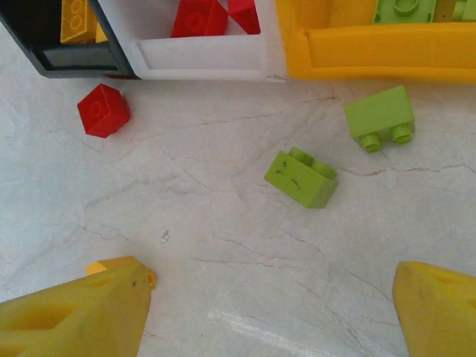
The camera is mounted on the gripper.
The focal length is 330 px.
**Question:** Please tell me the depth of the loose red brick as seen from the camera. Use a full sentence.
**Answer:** From the lens, the loose red brick is about 26.8 centimetres away.

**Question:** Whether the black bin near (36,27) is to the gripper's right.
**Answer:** No.

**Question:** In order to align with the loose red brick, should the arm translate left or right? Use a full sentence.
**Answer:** For alignment with the loose red brick, the direction of travel is left.

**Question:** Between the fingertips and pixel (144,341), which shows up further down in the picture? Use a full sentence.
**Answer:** In the picture, pixel (144,341) appears further down.

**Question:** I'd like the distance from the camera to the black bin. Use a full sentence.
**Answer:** In camera coordinates, the black bin has a depth of 27.9 centimetres.

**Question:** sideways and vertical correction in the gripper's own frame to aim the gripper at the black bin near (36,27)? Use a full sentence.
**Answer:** The alignment correction needed for the black bin near (36,27) in the gripper frame is 19.6 centimetres left and 4.6 centimetres up.

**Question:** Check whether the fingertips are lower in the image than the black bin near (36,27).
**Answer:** Yes.

